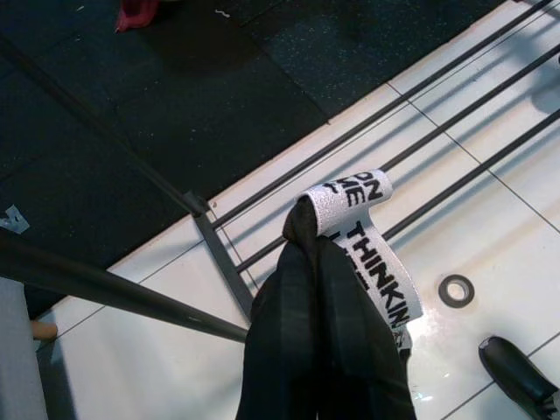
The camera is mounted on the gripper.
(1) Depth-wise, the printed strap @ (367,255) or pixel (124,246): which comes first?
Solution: printed strap @ (367,255)
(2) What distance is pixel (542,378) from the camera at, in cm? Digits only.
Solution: 56.3
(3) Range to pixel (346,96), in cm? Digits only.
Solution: 87.0
